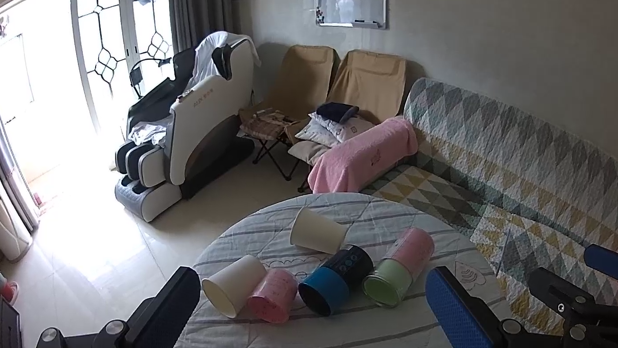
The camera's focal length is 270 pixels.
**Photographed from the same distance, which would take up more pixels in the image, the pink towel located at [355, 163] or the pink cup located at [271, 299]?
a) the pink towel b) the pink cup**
a

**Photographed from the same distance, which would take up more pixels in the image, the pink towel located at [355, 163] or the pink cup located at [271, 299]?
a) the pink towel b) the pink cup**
a

